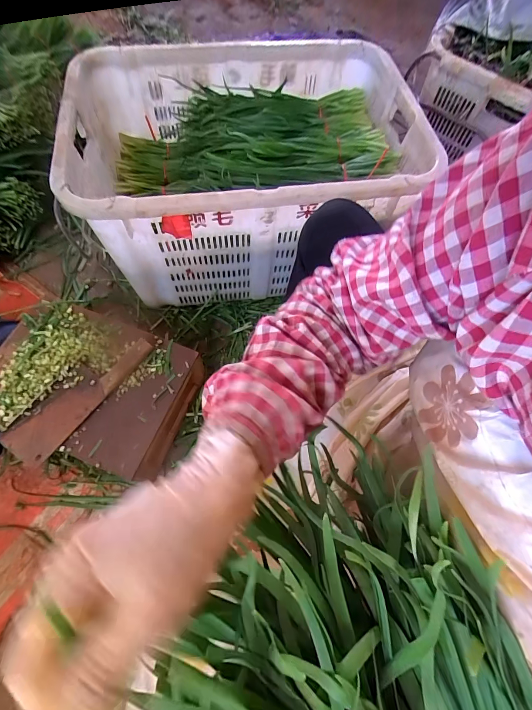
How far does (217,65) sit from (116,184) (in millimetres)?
330

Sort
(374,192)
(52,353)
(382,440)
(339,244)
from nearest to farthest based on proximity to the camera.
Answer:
(339,244) < (382,440) < (374,192) < (52,353)

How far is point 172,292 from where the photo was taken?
2.494ft

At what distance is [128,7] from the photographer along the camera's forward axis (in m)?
1.208

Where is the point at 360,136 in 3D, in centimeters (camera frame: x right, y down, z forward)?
(20.5, -47.5, 71.0)

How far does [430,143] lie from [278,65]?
0.388 meters

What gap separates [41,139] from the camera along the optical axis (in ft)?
2.715

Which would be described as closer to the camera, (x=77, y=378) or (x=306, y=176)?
(x=77, y=378)

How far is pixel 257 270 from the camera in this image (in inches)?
28.72

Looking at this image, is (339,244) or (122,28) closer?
(339,244)

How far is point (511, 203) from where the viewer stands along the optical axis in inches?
6.17

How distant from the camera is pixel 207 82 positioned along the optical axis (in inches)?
28.01

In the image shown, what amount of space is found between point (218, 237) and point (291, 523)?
524 mm

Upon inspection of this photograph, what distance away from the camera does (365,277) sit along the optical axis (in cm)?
23.8

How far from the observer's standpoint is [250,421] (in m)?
0.200

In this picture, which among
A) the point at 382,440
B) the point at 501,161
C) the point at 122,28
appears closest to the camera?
the point at 501,161

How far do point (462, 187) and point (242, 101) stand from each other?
2.338 ft

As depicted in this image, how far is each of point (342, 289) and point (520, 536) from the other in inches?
7.30

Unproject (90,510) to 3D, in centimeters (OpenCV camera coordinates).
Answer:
(-35.0, 31.0, 65.0)

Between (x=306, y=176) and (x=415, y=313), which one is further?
(x=306, y=176)

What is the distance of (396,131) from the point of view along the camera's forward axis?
73.2 cm

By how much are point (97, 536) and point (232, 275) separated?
0.637 m

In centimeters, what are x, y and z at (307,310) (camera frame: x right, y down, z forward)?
(3.4, -3.7, 27.1)
